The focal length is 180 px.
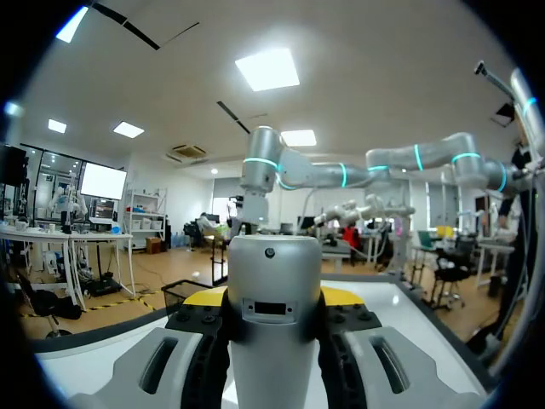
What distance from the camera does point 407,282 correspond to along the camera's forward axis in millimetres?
1647

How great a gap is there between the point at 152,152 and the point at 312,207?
464.9cm

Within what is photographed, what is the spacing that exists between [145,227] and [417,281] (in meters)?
5.673

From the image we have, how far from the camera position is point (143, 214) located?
3.586 meters

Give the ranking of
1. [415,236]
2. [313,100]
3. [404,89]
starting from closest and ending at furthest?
[404,89] → [313,100] → [415,236]

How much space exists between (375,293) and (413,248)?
7.353 feet

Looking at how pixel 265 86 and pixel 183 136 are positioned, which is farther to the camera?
pixel 183 136

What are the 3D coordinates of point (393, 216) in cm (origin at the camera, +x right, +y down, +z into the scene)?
(132.7, 5.8, 173.9)

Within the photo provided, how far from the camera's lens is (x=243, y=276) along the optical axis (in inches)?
3.07

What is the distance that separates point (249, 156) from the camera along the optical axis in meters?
0.486

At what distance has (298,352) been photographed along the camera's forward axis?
2.78 inches

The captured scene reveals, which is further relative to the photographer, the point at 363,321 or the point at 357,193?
the point at 357,193

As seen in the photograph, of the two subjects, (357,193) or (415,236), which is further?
(357,193)

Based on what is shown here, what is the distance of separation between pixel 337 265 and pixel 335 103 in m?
2.149

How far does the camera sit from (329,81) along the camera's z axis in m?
1.732

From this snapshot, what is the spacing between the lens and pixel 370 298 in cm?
46.5

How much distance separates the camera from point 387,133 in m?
2.643

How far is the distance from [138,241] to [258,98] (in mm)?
4205

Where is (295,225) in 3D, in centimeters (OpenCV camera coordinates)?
(51.0, 40.3, 499.7)

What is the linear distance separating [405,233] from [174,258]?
4.302 m

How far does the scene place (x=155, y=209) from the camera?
421.2 cm

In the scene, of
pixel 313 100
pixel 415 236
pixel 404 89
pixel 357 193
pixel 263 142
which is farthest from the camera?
pixel 357 193

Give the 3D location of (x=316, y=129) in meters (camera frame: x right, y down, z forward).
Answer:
(0.712, -1.469, 2.956)
